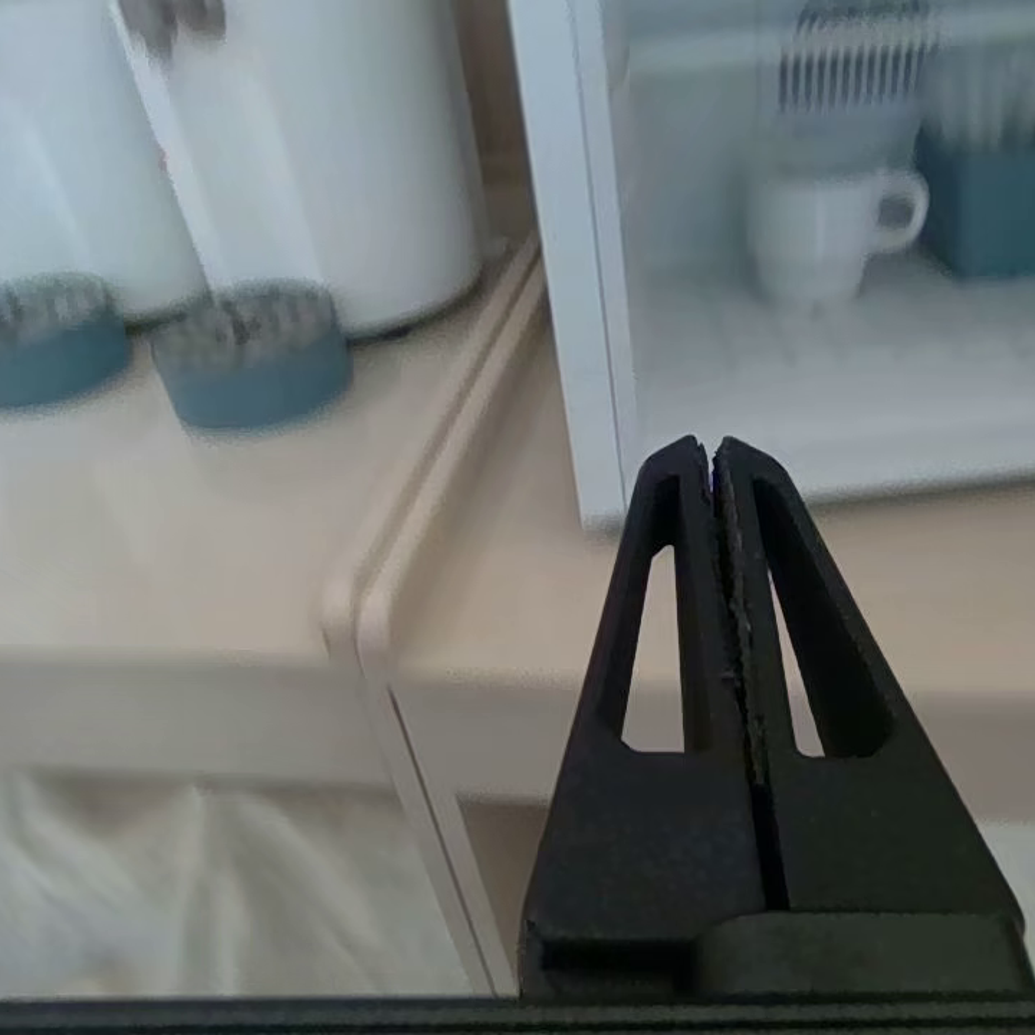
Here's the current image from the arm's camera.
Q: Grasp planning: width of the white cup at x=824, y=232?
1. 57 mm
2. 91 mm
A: 2.
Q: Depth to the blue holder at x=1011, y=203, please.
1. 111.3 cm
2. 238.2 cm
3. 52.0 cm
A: 3.
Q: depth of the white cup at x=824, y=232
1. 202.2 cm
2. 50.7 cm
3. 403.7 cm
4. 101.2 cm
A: 2.
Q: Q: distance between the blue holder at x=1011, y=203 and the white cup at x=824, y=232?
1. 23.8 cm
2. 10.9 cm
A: 2.
